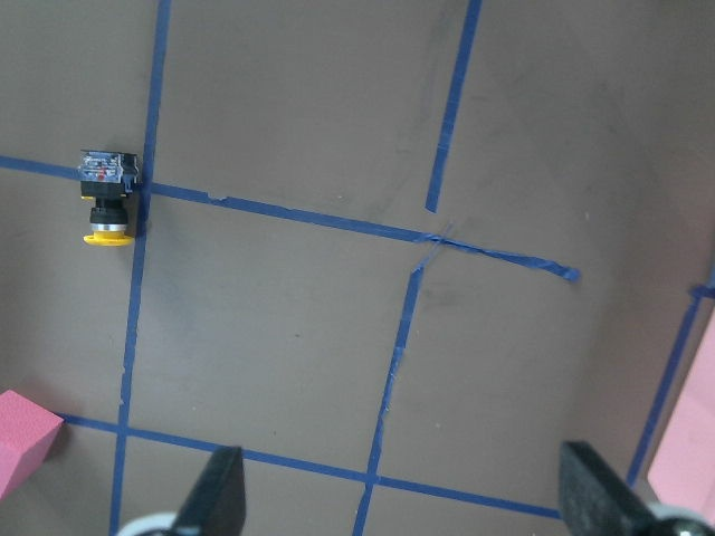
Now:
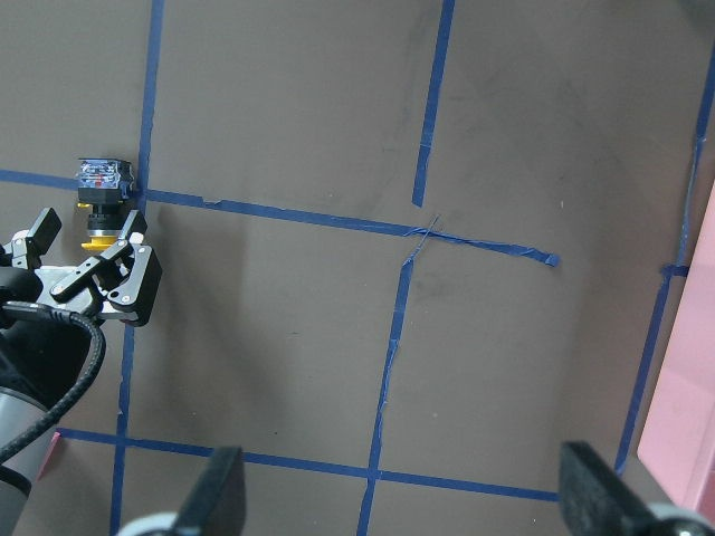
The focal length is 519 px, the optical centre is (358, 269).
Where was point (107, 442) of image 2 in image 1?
[109, 431]
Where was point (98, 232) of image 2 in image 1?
[101, 227]
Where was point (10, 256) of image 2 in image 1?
moved
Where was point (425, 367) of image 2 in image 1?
[430, 378]
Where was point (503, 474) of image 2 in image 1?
[505, 488]
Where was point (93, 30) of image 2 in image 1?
[98, 13]
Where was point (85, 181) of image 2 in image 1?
[88, 174]
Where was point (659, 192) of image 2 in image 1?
[694, 208]
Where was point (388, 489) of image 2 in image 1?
[386, 495]
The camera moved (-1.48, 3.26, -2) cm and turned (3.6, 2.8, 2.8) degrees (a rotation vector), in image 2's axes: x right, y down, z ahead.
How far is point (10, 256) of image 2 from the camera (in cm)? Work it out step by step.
Same point in image 1: it moved, so can't triangulate
Depth ~ 38.3 cm
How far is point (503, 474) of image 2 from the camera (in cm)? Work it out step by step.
Same point in image 1: (505, 488)
Lens distortion: small
Corrected for the turn = (505, 488) rotated by (-3.6, -2.8, -2.8) degrees = (493, 517)
Disparity in y = 517 - 474 = 43 px
Pixels from centre = 517 - 269 = 248 px
Depth = (focal length * move down - pixels from centre * move ahead) / disparity = (519 * 3.26 - 248 * (-2)) / 43 = (1691.94 - (-496)) / 43 = 2187.94 / 43 = 50.9 cm
